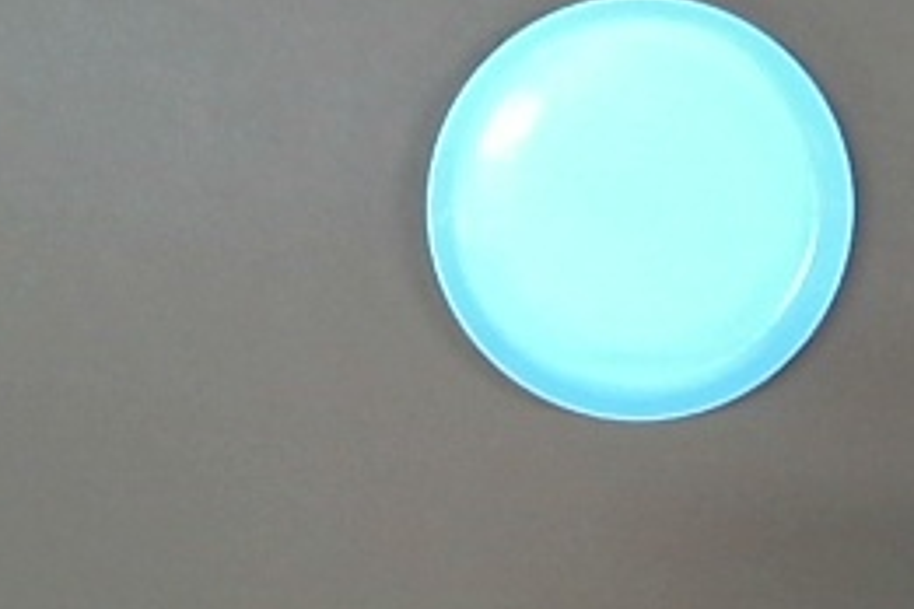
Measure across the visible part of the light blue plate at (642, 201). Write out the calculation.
Actual span ≈ 18.5 cm
Opposite edges: (428, 206), (852, 206)
Span in the image = 852 − 428 = 424 px
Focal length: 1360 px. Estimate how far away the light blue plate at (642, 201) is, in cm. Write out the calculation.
Depth = focal length × actual span / span in the image = 1360 × 18.5 / 424 = 59.3 cm
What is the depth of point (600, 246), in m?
0.604
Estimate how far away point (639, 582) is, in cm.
62.2
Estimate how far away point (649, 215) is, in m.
0.603
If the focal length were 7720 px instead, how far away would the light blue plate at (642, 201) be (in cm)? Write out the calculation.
Depth = focal length × actual span / span in the image = 7720 × 18.5 / 424 = 336.8 cm
